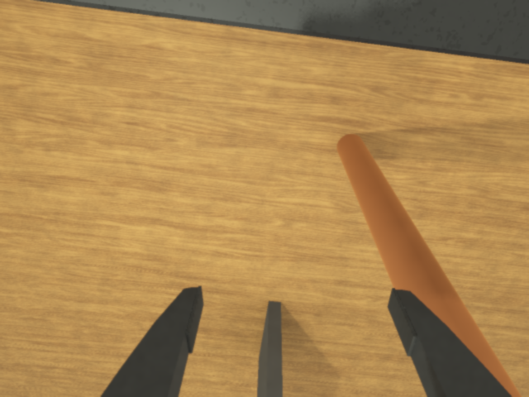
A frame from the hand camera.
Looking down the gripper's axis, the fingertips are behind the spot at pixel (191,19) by 7cm.
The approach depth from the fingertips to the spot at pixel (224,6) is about 7cm.
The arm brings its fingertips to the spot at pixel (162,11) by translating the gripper 6cm to the left, 9cm up and 7cm forward.
